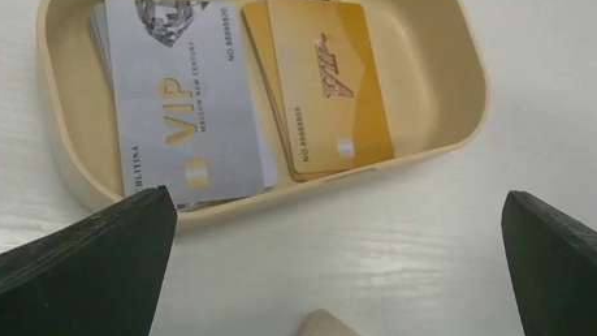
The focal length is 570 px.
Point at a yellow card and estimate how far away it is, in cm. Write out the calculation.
Location: (340, 137)
Opposite edges: (317, 1), (344, 169)
Apparent span = sqrt((344 - 317)^2 + (169 - 1)^2) = 170 px
Actual span: about 8.3 cm
Distance from the camera = focal length * actual span / apparent span = 570 * 8.3 / 170 = 27.8 cm
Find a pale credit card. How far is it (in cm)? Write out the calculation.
Location: (186, 124)
Opposite edges: (116, 106), (248, 84)
Apparent span = sqrt((248 - 116)^2 + (106 - 84)^2) = 134 px
Actual span: about 5.3 cm
Distance from the camera = focal length * actual span / apparent span = 570 * 5.3 / 134 = 22.5 cm
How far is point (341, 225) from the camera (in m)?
0.26
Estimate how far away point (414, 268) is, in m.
0.27
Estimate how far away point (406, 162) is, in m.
0.25
